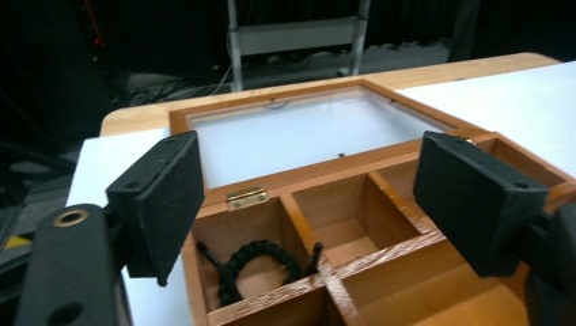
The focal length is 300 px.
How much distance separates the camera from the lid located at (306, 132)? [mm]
The lid located at (306, 132) sits about 317 millimeters away.

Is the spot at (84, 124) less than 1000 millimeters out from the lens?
No.

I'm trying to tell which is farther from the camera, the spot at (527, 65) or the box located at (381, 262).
The spot at (527, 65) is the farther one.

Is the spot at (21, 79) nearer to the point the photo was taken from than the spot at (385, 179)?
No.

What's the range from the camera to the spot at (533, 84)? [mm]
442 millimeters from the camera.

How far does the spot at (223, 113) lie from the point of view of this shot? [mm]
I'd say 352 millimeters.

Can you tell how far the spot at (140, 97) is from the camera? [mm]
Around 1853 millimeters.

